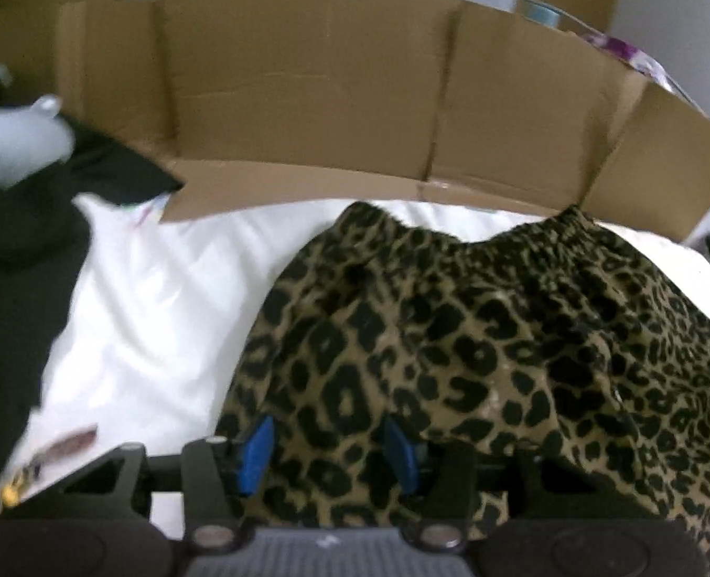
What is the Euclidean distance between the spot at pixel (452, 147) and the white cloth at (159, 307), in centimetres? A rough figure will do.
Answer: About 39 cm
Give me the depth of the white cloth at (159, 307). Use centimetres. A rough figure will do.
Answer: About 22 cm
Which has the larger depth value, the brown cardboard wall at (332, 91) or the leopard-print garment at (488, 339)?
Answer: The brown cardboard wall
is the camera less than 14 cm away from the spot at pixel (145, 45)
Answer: No
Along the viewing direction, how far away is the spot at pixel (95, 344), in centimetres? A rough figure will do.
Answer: About 19 cm
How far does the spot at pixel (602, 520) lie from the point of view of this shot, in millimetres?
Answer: About 51 mm
